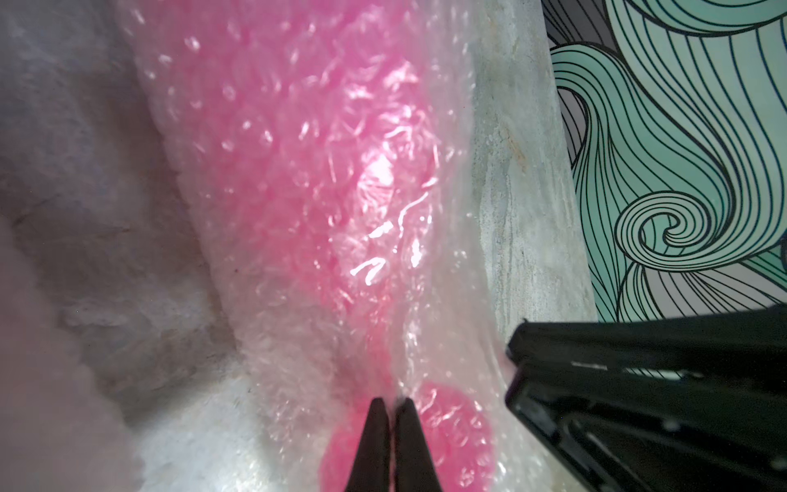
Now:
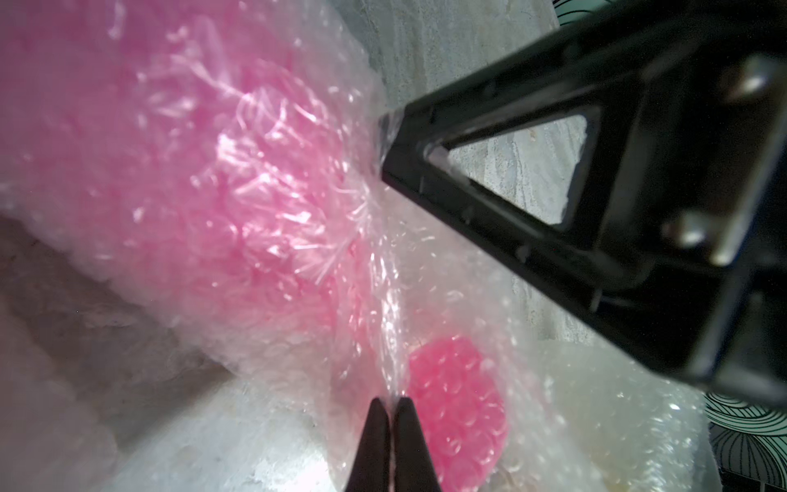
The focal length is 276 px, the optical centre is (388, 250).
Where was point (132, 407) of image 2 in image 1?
[111, 418]
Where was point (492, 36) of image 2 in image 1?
[498, 73]
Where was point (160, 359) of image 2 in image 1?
[150, 365]
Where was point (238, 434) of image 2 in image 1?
[224, 451]
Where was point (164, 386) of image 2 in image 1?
[151, 395]
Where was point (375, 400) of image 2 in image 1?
on the gripper
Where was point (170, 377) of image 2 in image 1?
[158, 386]
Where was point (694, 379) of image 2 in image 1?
moved
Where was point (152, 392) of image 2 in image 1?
[136, 401]
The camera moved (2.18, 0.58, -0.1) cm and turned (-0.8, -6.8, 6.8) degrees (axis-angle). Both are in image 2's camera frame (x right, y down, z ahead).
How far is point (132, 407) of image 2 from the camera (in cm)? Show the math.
Match in image 1: (111, 418)
Lens distortion: small, but non-square pixels can throw off triangulation
Depth ≈ 10.2 cm
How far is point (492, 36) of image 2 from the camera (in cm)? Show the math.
Match in image 1: (498, 73)
Lens distortion: small, but non-square pixels can throw off triangulation
Depth ≈ 24.6 cm
